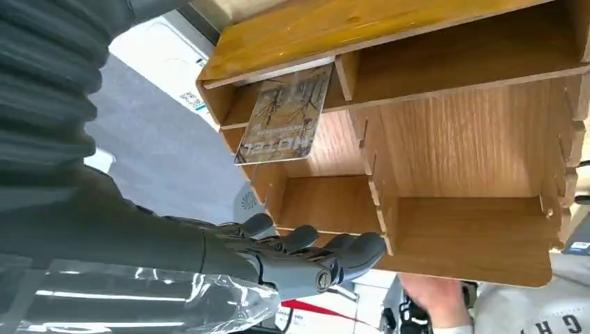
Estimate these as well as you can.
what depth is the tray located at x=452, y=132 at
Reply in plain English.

The tray located at x=452, y=132 has a depth from the camera of 0.199 m.

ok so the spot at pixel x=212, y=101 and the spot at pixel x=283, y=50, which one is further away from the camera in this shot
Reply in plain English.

Checking the spot at pixel x=212, y=101 against the spot at pixel x=283, y=50, the farther from the camera turns out to be the spot at pixel x=212, y=101.

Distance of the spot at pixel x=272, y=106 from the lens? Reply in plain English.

The spot at pixel x=272, y=106 is at a depth of 0.195 m.

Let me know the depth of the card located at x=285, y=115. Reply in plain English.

The card located at x=285, y=115 lies at roughly 0.183 m from the camera.

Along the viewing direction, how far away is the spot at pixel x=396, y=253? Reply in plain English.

Judging by eye, the spot at pixel x=396, y=253 is 0.229 m from the camera.

